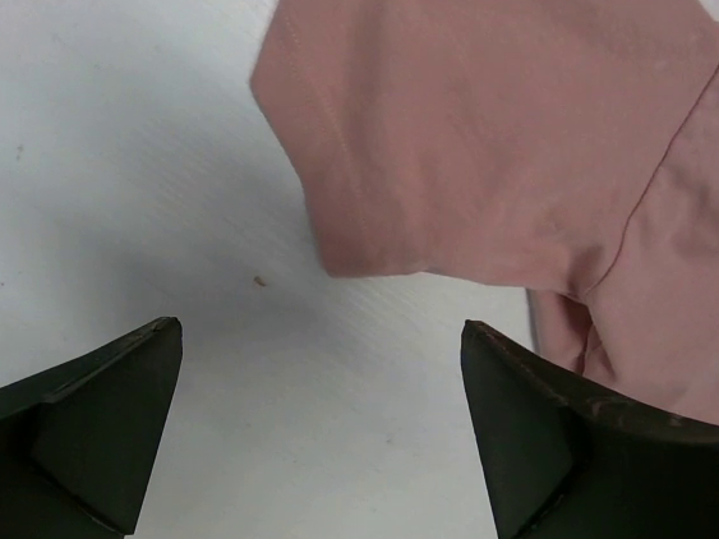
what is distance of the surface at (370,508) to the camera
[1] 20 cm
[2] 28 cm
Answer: [2]
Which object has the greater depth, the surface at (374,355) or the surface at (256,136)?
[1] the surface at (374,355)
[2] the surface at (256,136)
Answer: [1]
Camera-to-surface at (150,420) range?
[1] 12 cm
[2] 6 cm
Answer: [1]
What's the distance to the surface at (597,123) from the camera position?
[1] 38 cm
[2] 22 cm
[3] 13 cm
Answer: [2]
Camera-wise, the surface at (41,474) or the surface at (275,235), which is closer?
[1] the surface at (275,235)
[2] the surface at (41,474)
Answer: [2]
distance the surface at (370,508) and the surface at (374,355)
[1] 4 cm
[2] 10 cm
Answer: [2]
